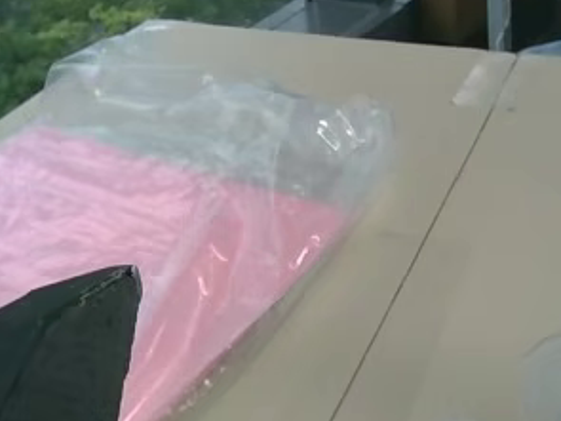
**Question:** Depth comparison between the spot at (158, 320) and the spot at (111, 111): which is farther?
**Answer:** spot at (111, 111)

**Question:** Is the spot at (250, 263) set back farther from the camera than the spot at (482, 164)? Write 1 for yes and 0 for no.
**Answer:** 0

**Question:** Please tell me the depth of the spot at (522, 86) as seen from the camera. [centimetres] Digits only.
**Answer:** 54

**Question:** camera to the spot at (442, 309) distance pls
[centimetres] Digits only.
**Answer:** 37

**Question:** What's the range from the camera to the spot at (251, 345), in centimetres? Digits only.
**Answer:** 36

